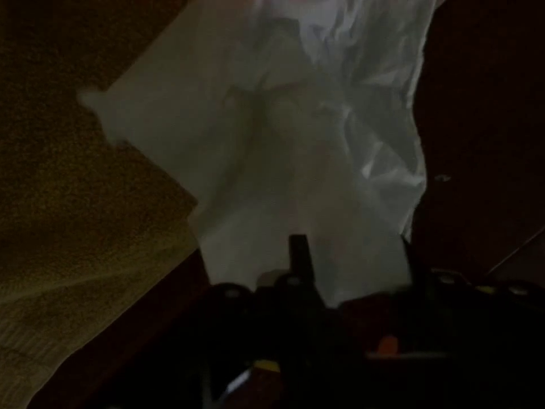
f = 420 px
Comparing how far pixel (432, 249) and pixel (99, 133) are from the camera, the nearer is pixel (99, 133).
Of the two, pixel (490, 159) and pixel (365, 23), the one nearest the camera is pixel (365, 23).
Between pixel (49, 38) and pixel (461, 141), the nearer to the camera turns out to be pixel (49, 38).
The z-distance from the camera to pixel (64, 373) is 301 mm.
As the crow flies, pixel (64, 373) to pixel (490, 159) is 327 mm.
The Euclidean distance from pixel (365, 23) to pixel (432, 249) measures 164 mm.
